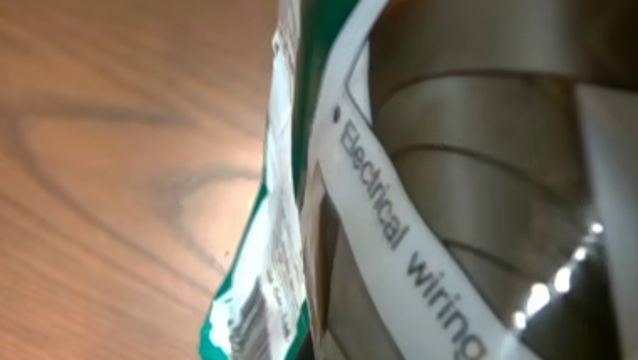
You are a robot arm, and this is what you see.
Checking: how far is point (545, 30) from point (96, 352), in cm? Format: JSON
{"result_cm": 31.0}
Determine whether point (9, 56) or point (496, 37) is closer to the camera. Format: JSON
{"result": "point (496, 37)"}
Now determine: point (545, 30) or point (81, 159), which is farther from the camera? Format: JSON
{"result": "point (81, 159)"}
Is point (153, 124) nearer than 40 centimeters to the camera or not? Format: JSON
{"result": true}
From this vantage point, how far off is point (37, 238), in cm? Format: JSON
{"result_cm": 30.3}
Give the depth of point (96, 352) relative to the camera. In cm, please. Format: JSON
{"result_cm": 30.8}
